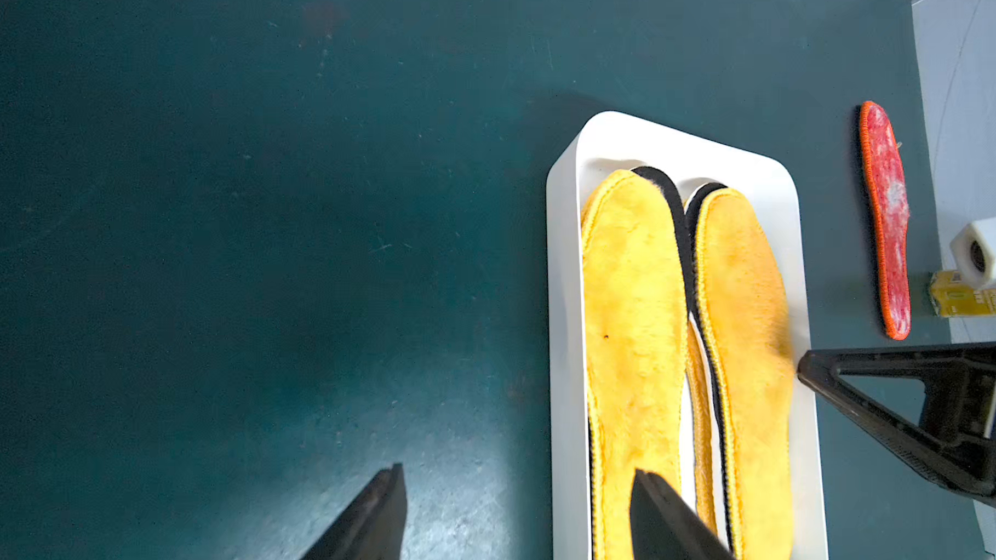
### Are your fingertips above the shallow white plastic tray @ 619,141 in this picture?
No

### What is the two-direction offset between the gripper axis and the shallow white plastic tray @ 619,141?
5.4 cm right, then 6.4 cm up

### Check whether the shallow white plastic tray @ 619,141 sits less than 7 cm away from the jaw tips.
No

